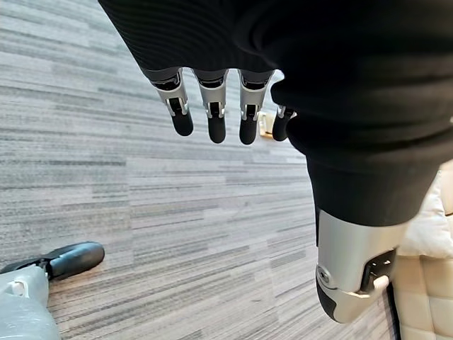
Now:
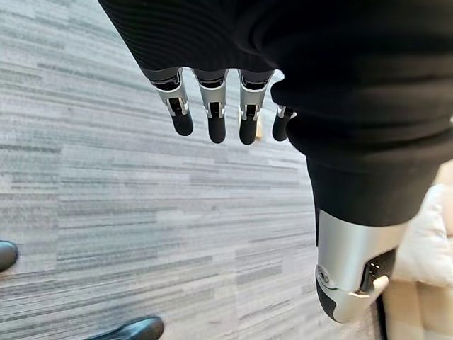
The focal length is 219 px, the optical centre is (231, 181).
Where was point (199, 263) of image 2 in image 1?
[240, 251]
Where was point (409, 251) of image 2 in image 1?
[413, 230]
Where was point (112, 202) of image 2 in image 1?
[169, 204]
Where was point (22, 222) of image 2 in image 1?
[104, 226]
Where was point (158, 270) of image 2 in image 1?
[210, 259]
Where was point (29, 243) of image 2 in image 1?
[111, 243]
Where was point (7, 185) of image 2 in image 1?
[89, 196]
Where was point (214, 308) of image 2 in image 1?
[255, 289]
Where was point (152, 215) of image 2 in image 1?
[200, 213]
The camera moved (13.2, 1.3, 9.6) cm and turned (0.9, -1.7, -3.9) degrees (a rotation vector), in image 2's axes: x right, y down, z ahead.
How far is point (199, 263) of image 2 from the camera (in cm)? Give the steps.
In image 1: (240, 251)
Lens distortion: small
With the camera's turn undone = (240, 251) rotated by (-0.9, 1.7, 3.9) degrees = (242, 256)
Shift in x = 242 - 199 = 43 px
Pixels from centre = 242 - 231 = 11 px
Depth = (focal length · move right - pixels from centre · move ahead) / shift = (219 · 13.2 - 11 · 9.6) / 43 = (2890.8 - 105.6) / 43 = 2785.2 / 43 = 64.8 cm
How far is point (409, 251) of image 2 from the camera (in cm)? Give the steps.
In image 1: (413, 230)
Lens distortion: small
With the camera's turn undone = (413, 230) rotated by (-0.9, 1.7, 3.9) degrees = (421, 248)
Shift in x = 421 - 409 = 12 px
Pixels from centre = 421 - 231 = 190 px
Depth = (focal length · move right - pixels from centre · move ahead) / shift = (219 · 13.2 - 190 · 9.6) / 12 = (2890.8 - 1824) / 12 = 1066.8 / 12 = 88.9 cm
